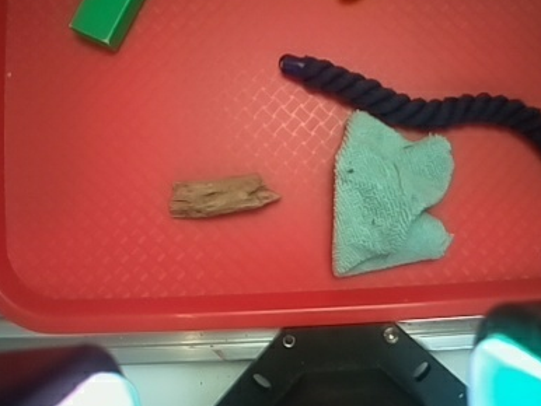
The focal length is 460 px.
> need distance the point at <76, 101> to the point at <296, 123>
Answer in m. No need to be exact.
approx 0.14 m
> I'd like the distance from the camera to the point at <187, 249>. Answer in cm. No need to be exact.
I'd estimate 28 cm.
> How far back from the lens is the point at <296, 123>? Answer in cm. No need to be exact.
Close to 28 cm.
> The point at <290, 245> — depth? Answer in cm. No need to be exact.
Roughly 28 cm.
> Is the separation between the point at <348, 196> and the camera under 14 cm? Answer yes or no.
no
